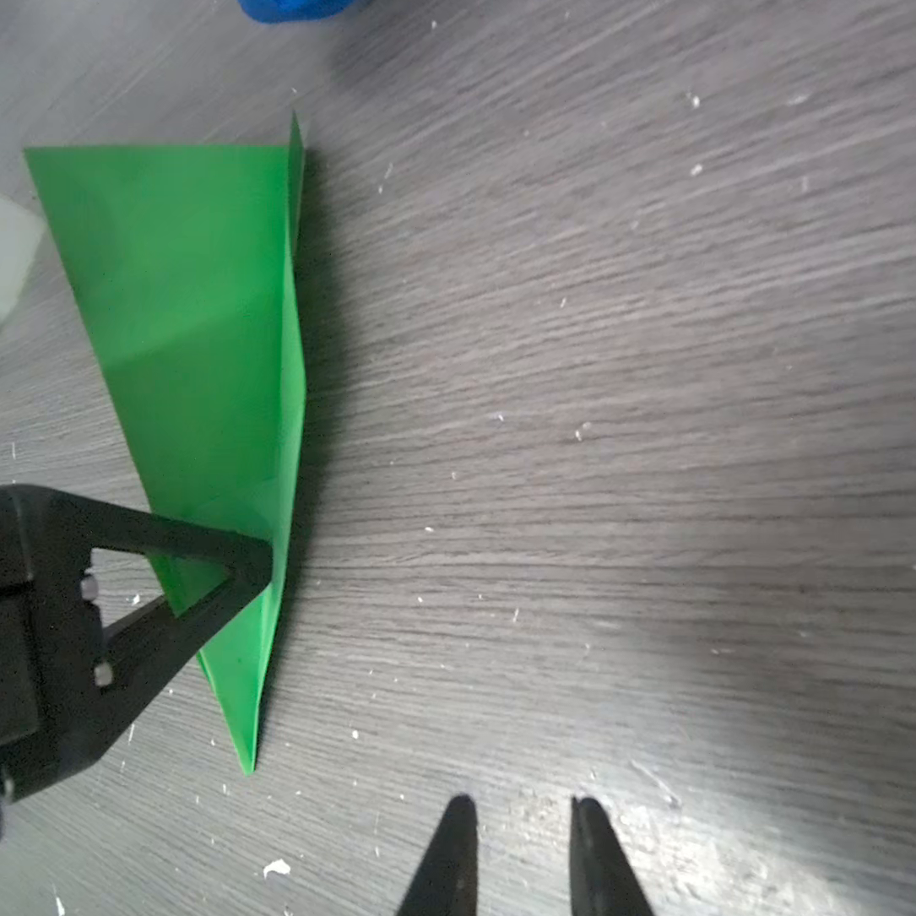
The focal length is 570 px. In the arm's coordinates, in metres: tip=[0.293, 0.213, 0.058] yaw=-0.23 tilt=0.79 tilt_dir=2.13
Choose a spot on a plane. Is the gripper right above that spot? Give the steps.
Plane: pixel (199, 340)
Going straight down, the gripper lands at: (632, 743)
Offset right in the picture ≈ -0.134 m
Offset up in the picture ≈ 0.104 m
Picture right, in the arm's axes = (cos(yaw), sin(yaw)) = (cos(-0.23), sin(-0.23)) = (0.974, -0.228)
Picture up, in the arm's axes = (-sin(yaw), cos(yaw)) = (0.228, 0.974)
Move = offset right × picture right + offset up × picture up = -0.134 × (0.974, -0.228) + 0.104 × (0.228, 0.974) = (-0.107, 0.132) m
Target = tip + move = (0.293, 0.213) + (-0.107, 0.132) = (0.186, 0.345) m
Distance to move = √((-0.107)² + 0.132²) = 0.170 m
Lined up (within 0.02 m)? 0.170 ≥ 0.02, so no
